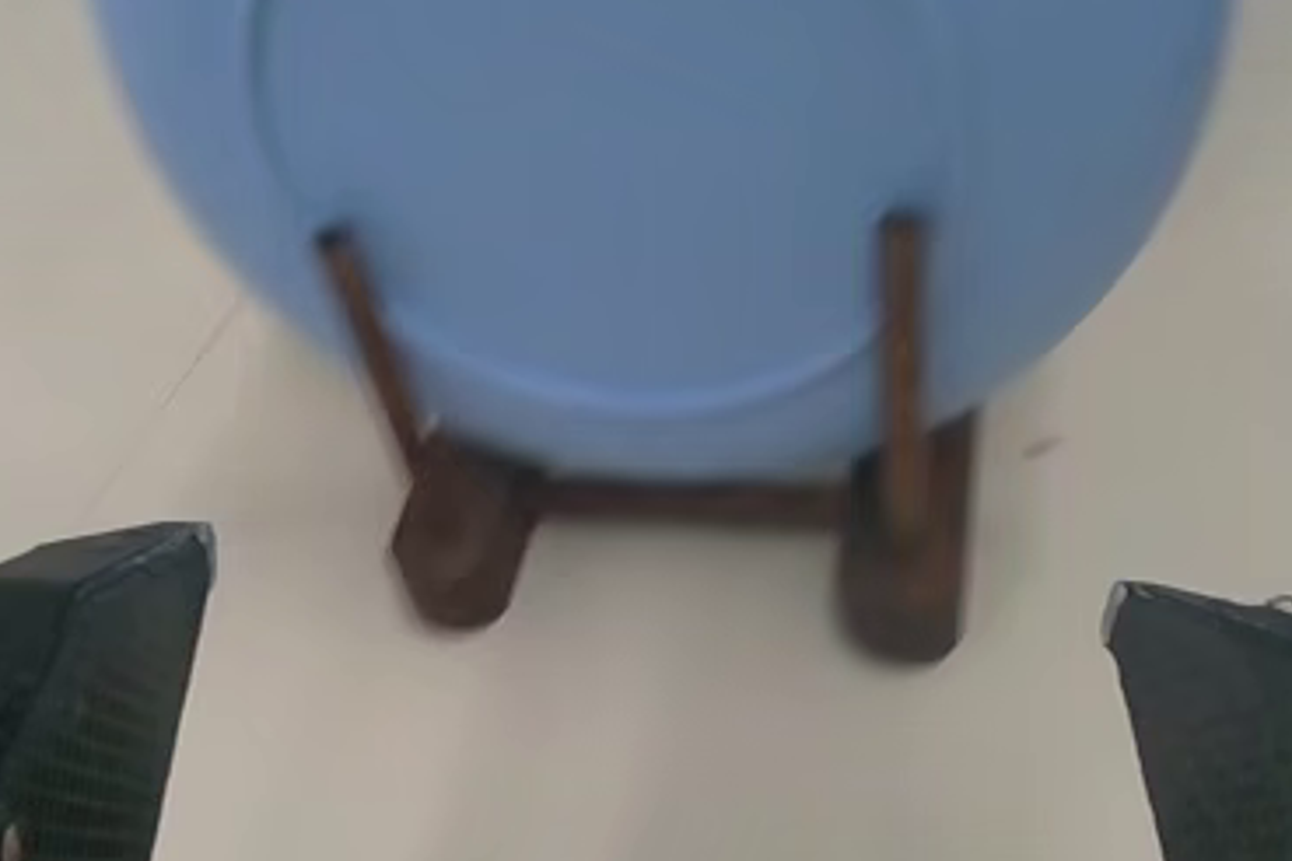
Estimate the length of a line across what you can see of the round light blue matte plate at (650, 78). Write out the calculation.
Actual size: about 16.2 cm
Edge pixels: (124, 78), (1209, 78)
Size in pixels = 1209 - 124 = 1085 px
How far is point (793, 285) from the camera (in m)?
0.21
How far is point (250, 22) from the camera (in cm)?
19.4
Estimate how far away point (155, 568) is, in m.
0.09
